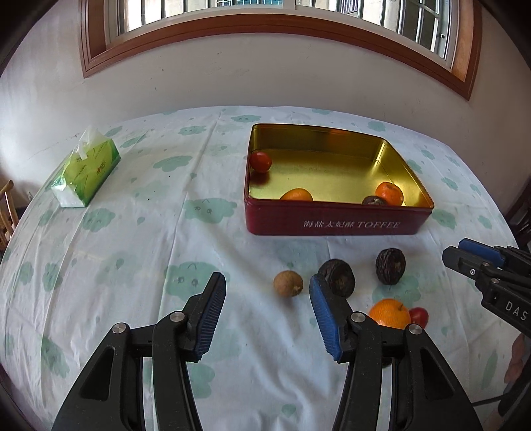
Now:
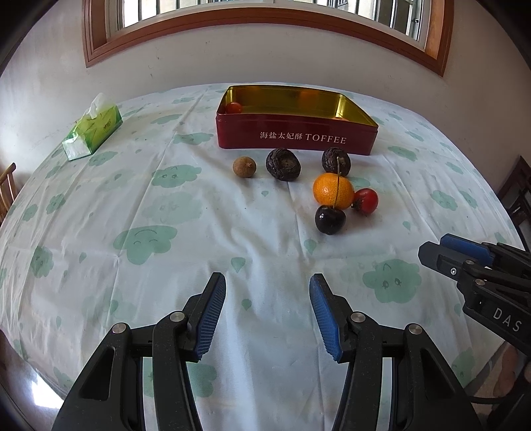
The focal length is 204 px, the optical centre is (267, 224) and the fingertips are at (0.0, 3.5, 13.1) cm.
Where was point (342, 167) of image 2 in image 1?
[398, 274]
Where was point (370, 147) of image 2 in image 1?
[420, 226]
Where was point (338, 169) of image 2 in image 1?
[394, 279]
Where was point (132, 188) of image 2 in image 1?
[141, 294]
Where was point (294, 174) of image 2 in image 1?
[348, 295]
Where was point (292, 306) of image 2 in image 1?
out of view
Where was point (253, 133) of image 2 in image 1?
[295, 221]
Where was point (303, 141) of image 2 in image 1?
[353, 229]
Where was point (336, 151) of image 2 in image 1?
[393, 256]
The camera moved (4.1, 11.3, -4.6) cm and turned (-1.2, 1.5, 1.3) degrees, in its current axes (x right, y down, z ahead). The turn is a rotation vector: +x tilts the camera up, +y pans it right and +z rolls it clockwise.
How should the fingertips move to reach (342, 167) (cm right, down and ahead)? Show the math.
Same point in image 1: (398, 274)
Lens distortion: too large to triangulate
Depth ≈ 22.3 cm
Right of the camera ≈ 8.9 cm
Down from the camera ≈ -6.8 cm
Offset = (right, down, depth) − fingertips = (8.9, -6.8, 22.3) − (0.0, 3.5, 13.1) = (8.9, -10.3, 9.2) cm
Is that point where the fingertips would close? no
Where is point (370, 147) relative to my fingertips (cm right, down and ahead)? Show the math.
Same point in image 1: (420, 226)
Lens distortion: too large to triangulate
Depth ≈ 26.9 cm
Right of the camera ≈ 15.8 cm
Down from the camera ≈ -11.8 cm
Offset = (right, down, depth) − fingertips = (15.8, -11.8, 26.9) − (0.0, 3.5, 13.1) = (15.8, -15.3, 13.8) cm
Is that point where the fingertips would close? no
